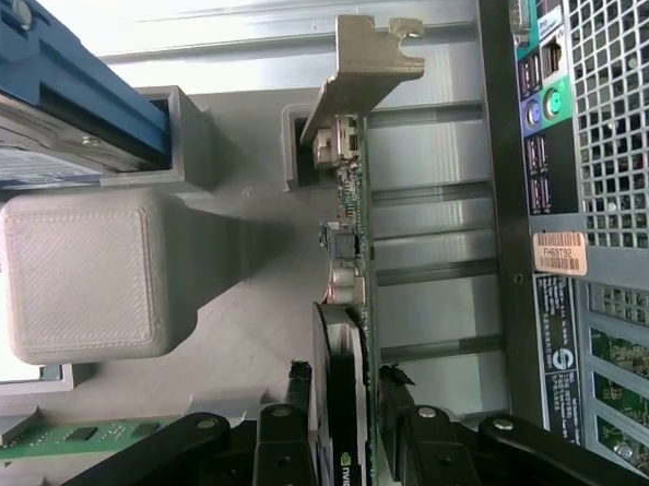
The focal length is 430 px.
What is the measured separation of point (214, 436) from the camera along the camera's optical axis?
9.1cm

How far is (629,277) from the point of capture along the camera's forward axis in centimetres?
14.1

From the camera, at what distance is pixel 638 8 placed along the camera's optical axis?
129 mm

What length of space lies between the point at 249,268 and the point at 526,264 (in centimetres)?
13.3

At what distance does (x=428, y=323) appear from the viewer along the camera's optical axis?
8.68 inches

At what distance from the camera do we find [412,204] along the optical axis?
0.719ft

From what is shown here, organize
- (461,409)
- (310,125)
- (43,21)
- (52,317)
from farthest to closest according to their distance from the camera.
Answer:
(461,409) > (310,125) > (43,21) > (52,317)

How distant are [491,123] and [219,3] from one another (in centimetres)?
14.6

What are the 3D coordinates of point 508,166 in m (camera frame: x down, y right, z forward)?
(-0.036, 0.087, 0.201)

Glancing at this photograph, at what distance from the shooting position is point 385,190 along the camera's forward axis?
218 mm

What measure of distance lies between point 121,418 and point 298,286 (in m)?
0.109

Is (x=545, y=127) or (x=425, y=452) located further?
(x=545, y=127)

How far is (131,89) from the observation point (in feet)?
0.455

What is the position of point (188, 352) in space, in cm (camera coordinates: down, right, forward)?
(5.4, -6.7, 21.1)

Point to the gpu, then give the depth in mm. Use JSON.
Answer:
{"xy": [346, 269], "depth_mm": 140}

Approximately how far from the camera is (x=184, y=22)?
214 mm

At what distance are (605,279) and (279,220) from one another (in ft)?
0.455

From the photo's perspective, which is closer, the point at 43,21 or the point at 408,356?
the point at 43,21
